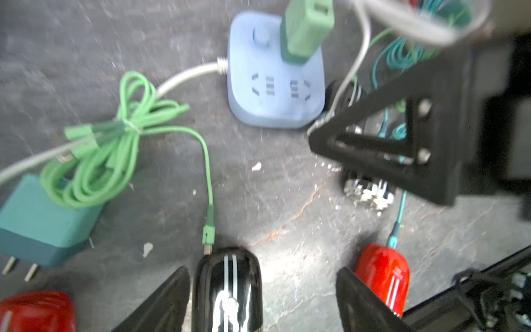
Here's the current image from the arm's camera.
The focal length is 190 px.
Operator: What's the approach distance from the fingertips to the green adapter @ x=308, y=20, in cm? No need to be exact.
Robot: 11
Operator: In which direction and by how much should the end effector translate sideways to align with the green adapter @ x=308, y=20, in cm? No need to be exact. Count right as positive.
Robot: 3
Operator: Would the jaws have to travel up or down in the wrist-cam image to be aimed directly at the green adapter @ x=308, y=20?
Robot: up
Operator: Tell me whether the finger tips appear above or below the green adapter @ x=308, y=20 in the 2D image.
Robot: below
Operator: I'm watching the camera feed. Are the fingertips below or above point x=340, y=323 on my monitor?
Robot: above
